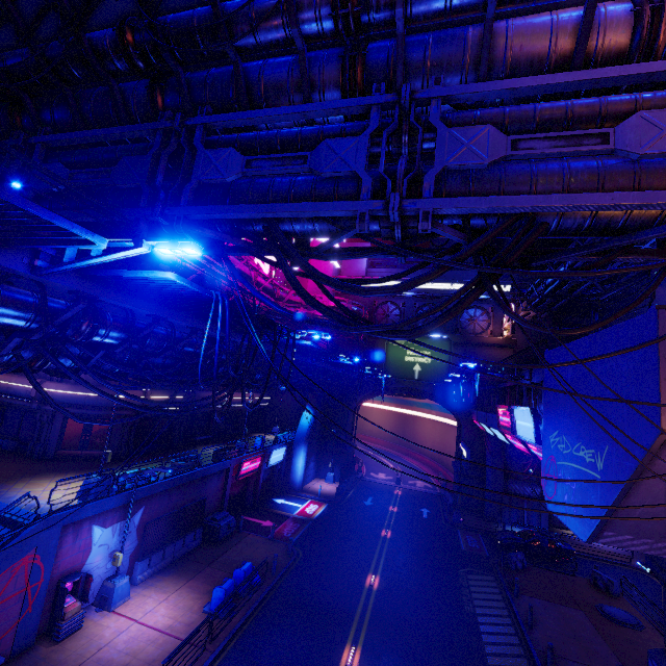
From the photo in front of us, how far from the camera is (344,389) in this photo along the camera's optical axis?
36.7 metres

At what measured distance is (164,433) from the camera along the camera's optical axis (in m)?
26.8

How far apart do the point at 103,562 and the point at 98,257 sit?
666 inches

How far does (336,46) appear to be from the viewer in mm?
7656

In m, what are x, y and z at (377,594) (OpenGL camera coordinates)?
(2.47, -14.64, -18.62)

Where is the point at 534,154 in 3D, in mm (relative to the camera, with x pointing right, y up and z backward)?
(3293, 2918, -5445)

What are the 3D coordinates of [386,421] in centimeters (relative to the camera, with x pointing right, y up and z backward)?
(1140, -1892, -7081)

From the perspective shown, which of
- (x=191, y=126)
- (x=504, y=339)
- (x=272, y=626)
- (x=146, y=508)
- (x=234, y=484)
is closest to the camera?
(x=191, y=126)

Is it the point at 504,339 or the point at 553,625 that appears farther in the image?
the point at 504,339

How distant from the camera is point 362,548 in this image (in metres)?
23.8

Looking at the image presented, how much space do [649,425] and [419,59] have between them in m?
9.05

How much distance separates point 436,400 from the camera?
40.8 metres

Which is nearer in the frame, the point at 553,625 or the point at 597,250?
the point at 597,250

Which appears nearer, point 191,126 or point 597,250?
point 597,250

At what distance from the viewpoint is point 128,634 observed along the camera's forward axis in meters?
13.5

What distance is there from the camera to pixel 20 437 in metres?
21.6

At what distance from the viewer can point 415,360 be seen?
129ft

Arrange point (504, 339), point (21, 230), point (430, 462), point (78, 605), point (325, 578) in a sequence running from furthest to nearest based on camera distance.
point (430, 462), point (504, 339), point (325, 578), point (78, 605), point (21, 230)

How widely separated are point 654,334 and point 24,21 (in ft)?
53.8

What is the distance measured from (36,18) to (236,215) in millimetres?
6824

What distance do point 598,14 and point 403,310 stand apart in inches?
1503

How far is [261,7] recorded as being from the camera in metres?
6.41

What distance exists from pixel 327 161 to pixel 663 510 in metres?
11.4
